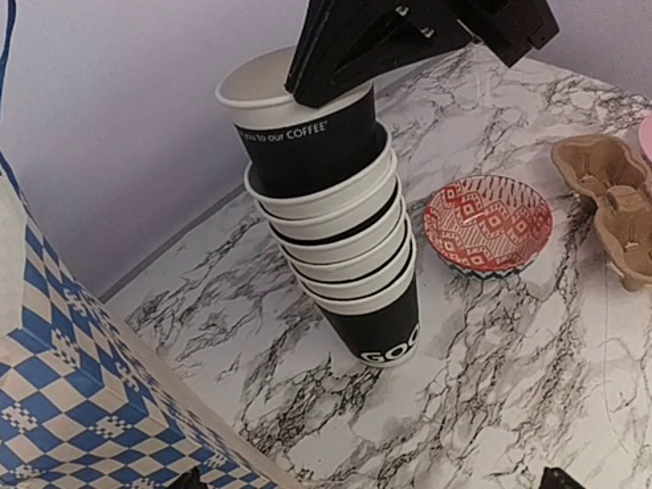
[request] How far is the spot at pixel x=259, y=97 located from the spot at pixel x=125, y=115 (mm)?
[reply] 338 millimeters
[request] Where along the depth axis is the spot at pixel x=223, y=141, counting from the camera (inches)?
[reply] 22.6 inches
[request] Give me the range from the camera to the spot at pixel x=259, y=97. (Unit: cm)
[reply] 21.2 centimeters
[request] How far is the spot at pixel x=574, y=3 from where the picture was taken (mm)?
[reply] 602 millimeters
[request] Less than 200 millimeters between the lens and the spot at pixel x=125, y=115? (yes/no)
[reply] No
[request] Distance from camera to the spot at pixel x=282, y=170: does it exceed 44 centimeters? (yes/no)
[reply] No
